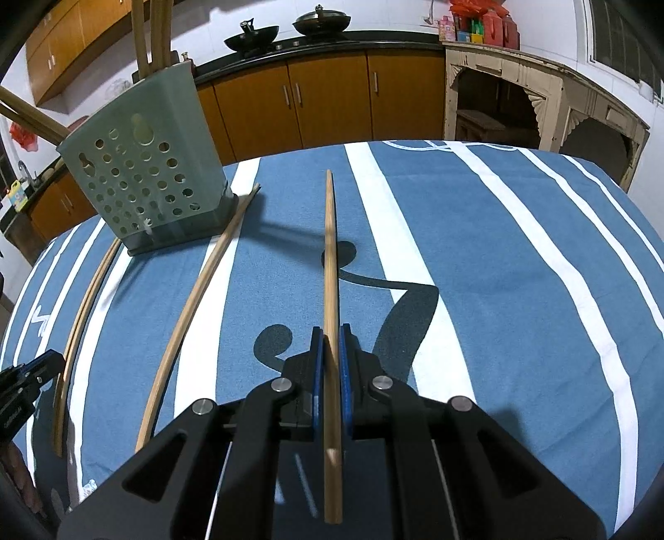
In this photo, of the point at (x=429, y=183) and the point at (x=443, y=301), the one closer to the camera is the point at (x=443, y=301).
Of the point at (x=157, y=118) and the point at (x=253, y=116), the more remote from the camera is the point at (x=253, y=116).
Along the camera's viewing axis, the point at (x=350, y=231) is seven inches out.
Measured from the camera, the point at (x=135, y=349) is five inches away.
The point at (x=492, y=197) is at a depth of eight inches.
